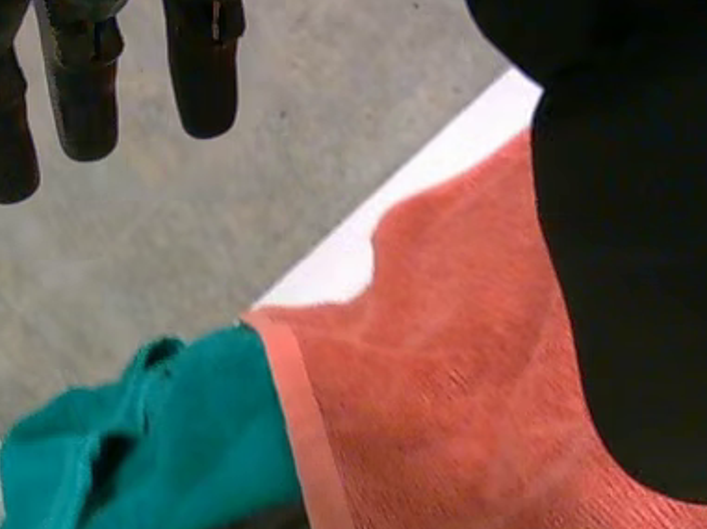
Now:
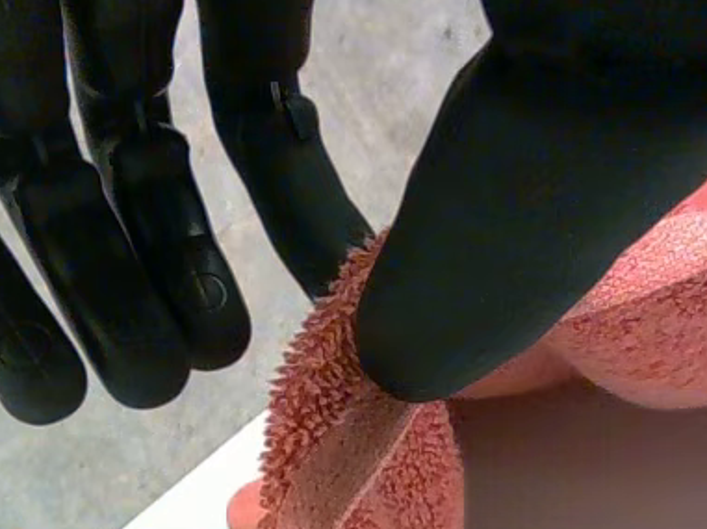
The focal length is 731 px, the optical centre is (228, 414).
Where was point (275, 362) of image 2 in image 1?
[363, 158]
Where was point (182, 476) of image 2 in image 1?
[270, 286]
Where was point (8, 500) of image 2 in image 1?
[97, 317]
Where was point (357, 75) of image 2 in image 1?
out of view
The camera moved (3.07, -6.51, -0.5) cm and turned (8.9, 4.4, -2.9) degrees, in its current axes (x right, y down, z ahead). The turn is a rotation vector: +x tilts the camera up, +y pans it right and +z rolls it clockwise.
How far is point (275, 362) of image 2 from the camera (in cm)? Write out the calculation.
Same point in image 1: (363, 158)
Lens distortion: small
With the camera's turn undone = (363, 158) rotated by (-8.9, -4.4, 2.9) degrees = (311, 287)
Shift in y = 287 - 362 = -75 px
Pixels from centre = 287 - 414 = -127 px
Depth = (focal length × move down - pixels from centre × move ahead) / shift = (731 × (-6.51) - (-127) × (-0.5)) / (-75) = (-4758.81 - 63.5) / (-75) = -4822.31 / (-75) = 64.3 cm
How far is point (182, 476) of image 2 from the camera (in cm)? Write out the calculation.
Same point in image 1: (270, 286)
Lens distortion: small
With the camera's turn undone = (270, 286) rotated by (-8.9, -4.4, 2.9) degrees = (217, 402)
Shift in y = 402 - 476 = -74 px
Pixels from centre = 402 - 414 = -12 px
Depth = (focal length × move down - pixels from centre × move ahead) / shift = (731 × (-6.51) - (-12) × (-0.5)) / (-74) = (-4758.81 - 6) / (-74) = -4764.81 / (-74) = 64.4 cm
